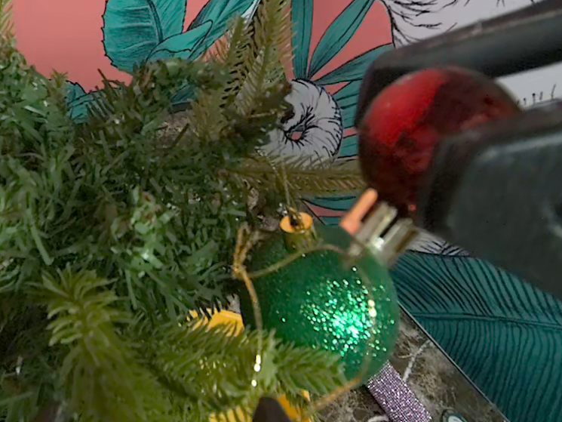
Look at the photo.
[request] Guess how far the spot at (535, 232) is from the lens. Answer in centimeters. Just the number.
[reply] 8.8
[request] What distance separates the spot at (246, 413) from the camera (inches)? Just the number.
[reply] 5.7
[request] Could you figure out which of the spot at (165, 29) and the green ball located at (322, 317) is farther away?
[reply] spot at (165, 29)
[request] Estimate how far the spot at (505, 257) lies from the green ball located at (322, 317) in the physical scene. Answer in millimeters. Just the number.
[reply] 101
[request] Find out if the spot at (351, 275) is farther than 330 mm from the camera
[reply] No
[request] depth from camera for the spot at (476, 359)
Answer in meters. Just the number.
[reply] 0.831
